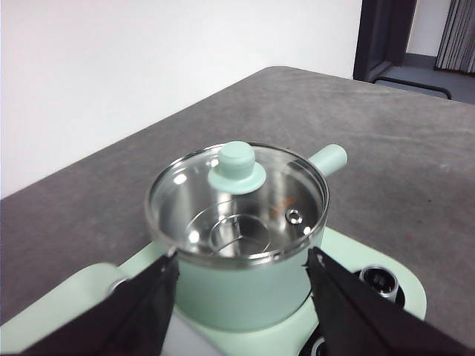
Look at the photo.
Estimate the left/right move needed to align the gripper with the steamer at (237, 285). Around 0.5 centimetres to the left.
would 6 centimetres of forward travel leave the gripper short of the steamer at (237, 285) yep
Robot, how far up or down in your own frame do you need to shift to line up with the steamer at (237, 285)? That's 8.9 centimetres down, gripper frame.
